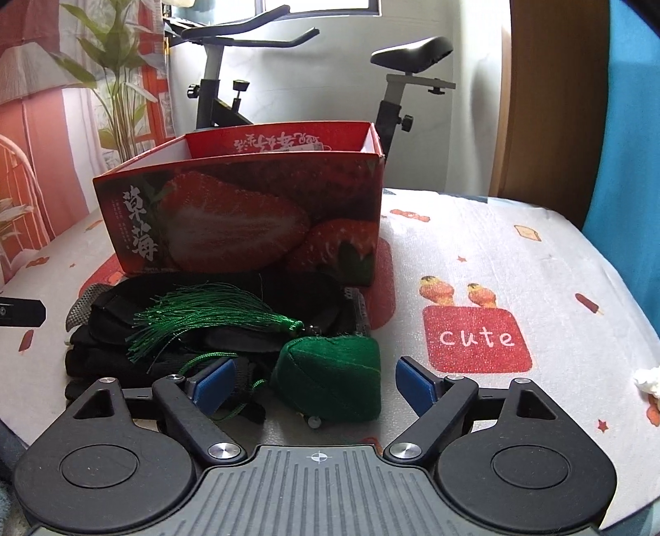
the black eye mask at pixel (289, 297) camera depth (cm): 23.3
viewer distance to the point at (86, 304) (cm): 25.2
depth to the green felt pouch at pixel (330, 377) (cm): 16.7
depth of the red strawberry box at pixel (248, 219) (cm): 26.7
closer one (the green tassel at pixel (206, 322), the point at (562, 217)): green tassel at pixel (206, 322)
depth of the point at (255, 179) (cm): 24.2
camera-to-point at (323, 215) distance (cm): 25.5
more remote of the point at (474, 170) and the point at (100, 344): point at (474, 170)
